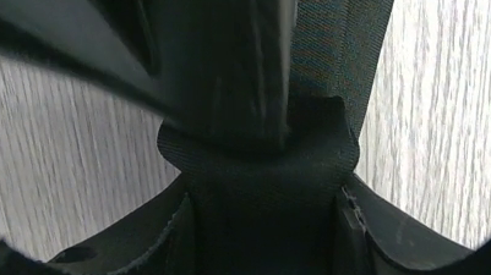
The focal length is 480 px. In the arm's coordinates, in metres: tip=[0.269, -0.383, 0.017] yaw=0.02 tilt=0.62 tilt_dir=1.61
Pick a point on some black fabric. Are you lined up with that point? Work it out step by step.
Black fabric: pixel (262, 207)
Going straight down, the gripper lands at: (270, 161)
Gap right in the picture ~ -0.001 m
Gap up in the picture ~ 0.004 m
Picture right, in the arm's axes = (cos(yaw), sin(yaw)) = (cos(0.02), sin(0.02)) = (1.000, 0.020)
Picture up, in the arm's axes = (-sin(yaw), cos(yaw)) = (-0.020, 1.000)
Move = gap right * picture right + gap up * picture up = -0.001 * (1.000, 0.020) + 0.004 * (-0.020, 1.000) = (-0.001, 0.004) m
Target = tip + move = (0.269, -0.383) + (-0.001, 0.004) = (0.268, -0.379) m
Distance to move = sqrt((-0.001)**2 + 0.004**2) = 0.004 m
Lined up (within 0.02 m)? 0.004 < 0.02, so yes
